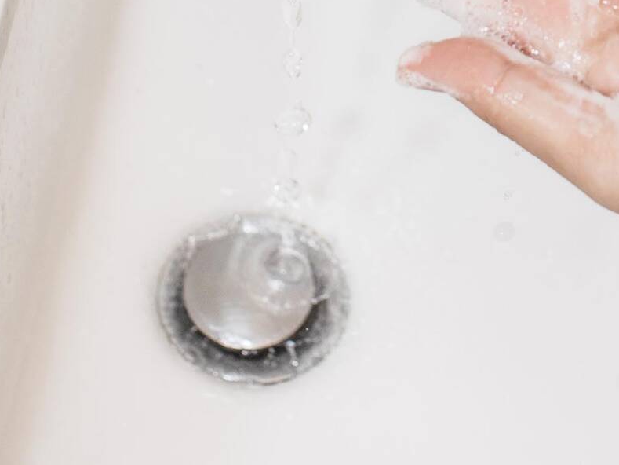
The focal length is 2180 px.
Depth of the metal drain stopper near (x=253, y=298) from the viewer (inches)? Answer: 27.1 inches
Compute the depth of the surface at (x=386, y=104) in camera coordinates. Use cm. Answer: 71.8 centimeters
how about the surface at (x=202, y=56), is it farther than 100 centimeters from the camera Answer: no
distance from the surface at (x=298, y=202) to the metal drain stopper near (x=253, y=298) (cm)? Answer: 3.4 centimeters
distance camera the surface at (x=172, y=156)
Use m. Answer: 0.693 meters
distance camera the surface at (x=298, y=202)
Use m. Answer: 0.704 meters
